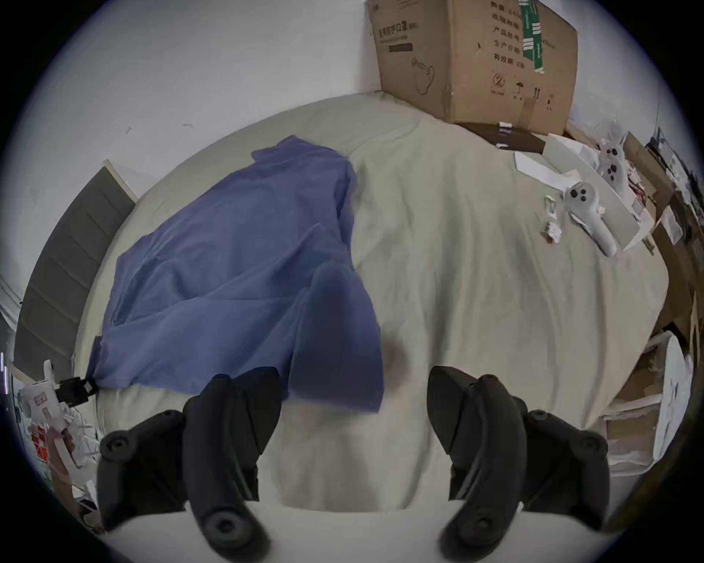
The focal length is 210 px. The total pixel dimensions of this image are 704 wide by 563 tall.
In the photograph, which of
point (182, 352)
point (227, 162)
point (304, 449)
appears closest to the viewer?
point (304, 449)

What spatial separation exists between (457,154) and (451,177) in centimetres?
8.9

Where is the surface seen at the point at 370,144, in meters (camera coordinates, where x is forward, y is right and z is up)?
(0.332, 0.034, 0.256)

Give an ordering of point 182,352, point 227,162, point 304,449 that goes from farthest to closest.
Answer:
point 227,162 → point 182,352 → point 304,449

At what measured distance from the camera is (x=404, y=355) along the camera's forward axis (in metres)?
0.149

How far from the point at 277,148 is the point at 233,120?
2.307 feet

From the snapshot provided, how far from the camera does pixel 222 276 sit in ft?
0.708

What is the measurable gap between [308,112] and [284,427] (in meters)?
0.862

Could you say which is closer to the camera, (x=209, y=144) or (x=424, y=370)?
(x=424, y=370)

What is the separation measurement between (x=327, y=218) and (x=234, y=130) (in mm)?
973

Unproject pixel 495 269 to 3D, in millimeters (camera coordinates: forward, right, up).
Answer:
(171, 139, 12)

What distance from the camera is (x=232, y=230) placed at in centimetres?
25.4

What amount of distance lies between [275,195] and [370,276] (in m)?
0.192

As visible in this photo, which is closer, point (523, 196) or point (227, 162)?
point (523, 196)

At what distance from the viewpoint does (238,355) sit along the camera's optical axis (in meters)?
0.175

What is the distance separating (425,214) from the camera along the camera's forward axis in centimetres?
22.0

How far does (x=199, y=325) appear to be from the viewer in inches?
7.57

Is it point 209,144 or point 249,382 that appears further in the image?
point 209,144

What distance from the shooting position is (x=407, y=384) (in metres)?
0.138

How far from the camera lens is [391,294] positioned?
6.98 inches

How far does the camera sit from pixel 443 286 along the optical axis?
0.172 m

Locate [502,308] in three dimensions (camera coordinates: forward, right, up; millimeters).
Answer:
(151, 132, -24)

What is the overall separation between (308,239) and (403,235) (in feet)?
0.333
